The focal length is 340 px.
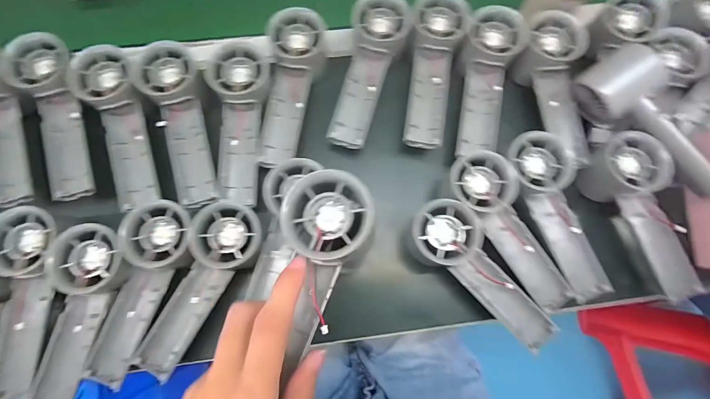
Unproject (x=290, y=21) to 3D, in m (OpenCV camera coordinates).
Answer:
(-0.065, -0.179, 0.341)

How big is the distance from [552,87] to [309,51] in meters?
0.252

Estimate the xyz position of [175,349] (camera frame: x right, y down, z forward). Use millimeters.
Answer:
(-157, 132, 297)

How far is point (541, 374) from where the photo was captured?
108.9 cm

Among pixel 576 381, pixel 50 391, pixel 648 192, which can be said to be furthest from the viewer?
pixel 576 381

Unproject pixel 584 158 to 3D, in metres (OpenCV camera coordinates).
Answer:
(0.230, -0.041, 0.341)

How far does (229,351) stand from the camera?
7.36 inches

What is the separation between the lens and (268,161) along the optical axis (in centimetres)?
32.9

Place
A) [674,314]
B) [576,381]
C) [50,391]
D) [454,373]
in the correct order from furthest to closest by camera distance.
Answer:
1. [576,381]
2. [674,314]
3. [454,373]
4. [50,391]

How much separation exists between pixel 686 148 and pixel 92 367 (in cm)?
55.0

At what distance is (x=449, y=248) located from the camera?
0.981 ft

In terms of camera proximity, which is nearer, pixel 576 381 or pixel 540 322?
pixel 540 322

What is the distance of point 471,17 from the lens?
1.132ft

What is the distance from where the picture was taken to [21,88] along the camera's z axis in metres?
0.319

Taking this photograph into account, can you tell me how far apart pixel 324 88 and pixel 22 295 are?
338mm

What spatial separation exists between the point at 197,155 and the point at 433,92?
9.81 inches

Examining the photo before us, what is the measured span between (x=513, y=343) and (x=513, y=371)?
9.0 centimetres

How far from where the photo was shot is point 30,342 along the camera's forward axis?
11.21 inches

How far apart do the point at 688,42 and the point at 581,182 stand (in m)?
0.177

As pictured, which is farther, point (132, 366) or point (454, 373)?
point (454, 373)

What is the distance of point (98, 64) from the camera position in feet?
1.075

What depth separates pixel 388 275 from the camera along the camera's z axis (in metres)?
0.358
